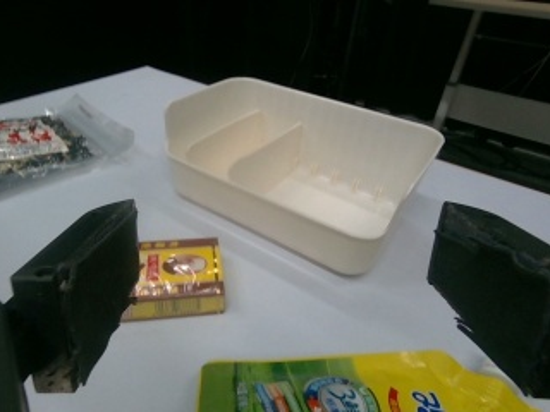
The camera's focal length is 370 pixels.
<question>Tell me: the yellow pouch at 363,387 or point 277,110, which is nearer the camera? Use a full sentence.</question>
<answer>Between the yellow pouch at 363,387 and point 277,110, the lens is nearest to the yellow pouch at 363,387.</answer>
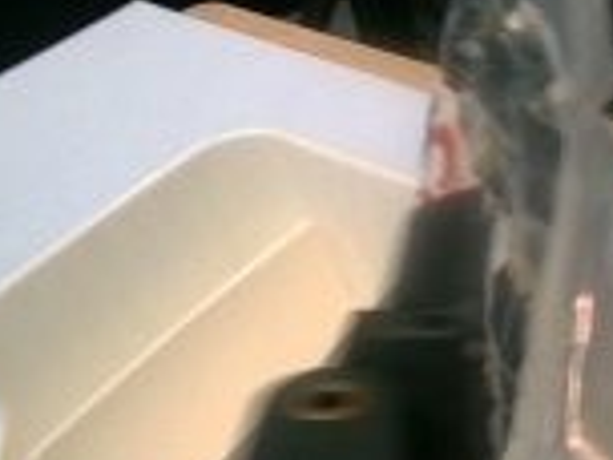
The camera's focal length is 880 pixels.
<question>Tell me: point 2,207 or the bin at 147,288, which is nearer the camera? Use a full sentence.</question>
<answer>Between point 2,207 and the bin at 147,288, the lens is nearest to the bin at 147,288.</answer>
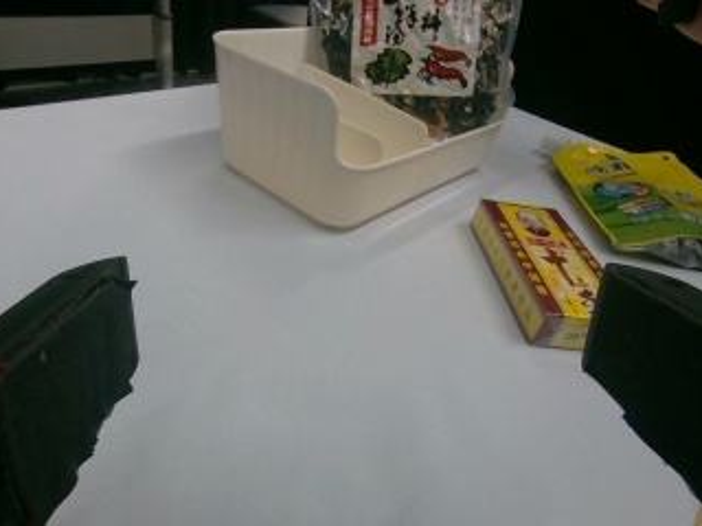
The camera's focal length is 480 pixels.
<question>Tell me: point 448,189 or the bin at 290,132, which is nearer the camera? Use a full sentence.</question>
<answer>Between point 448,189 and the bin at 290,132, the lens is nearest to the bin at 290,132.</answer>
